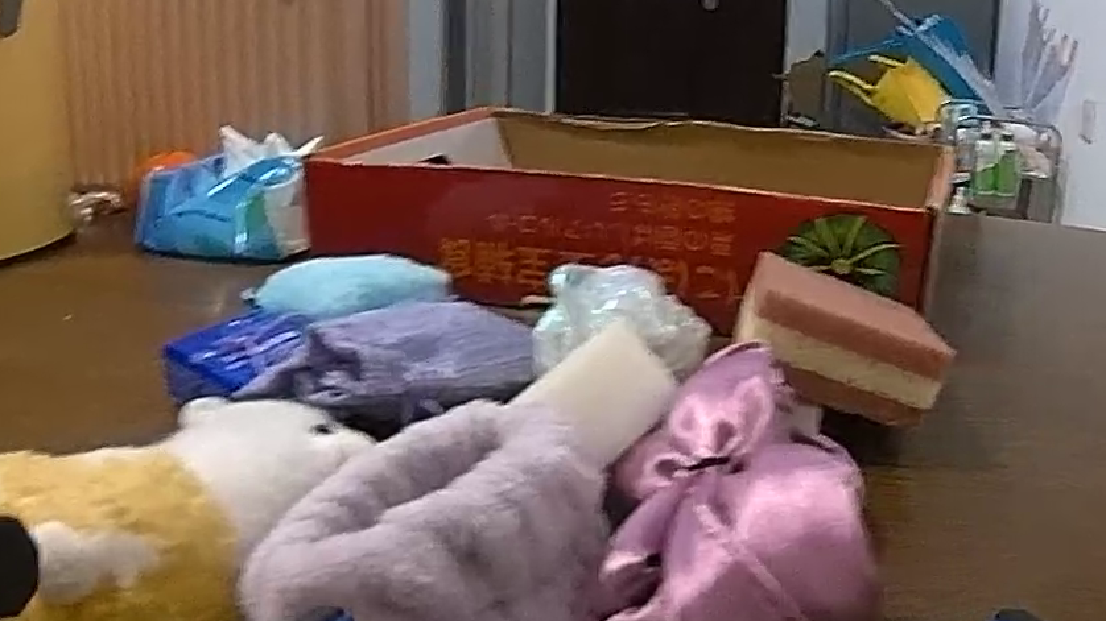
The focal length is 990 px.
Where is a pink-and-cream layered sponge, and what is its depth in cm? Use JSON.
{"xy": [851, 347], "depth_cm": 32.3}
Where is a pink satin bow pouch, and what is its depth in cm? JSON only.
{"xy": [746, 558], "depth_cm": 20.8}
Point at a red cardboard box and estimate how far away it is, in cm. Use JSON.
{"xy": [620, 215], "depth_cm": 44.1}
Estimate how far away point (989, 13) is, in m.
2.84
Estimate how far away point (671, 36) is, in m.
4.67
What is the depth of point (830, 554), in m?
0.21
